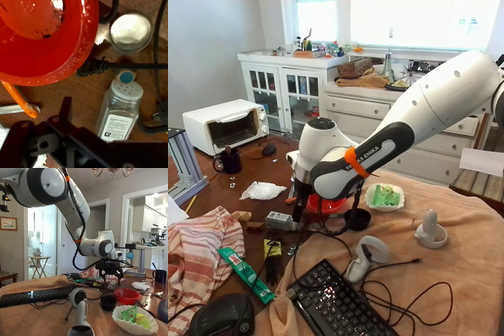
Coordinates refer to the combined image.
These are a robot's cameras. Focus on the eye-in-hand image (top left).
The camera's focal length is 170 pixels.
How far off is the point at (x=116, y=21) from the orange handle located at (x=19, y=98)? 16.5 cm
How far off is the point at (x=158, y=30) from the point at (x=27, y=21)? 14.0 cm
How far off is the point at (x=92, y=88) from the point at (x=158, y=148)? 15.4 cm
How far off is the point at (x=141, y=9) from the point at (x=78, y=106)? 15.6 cm
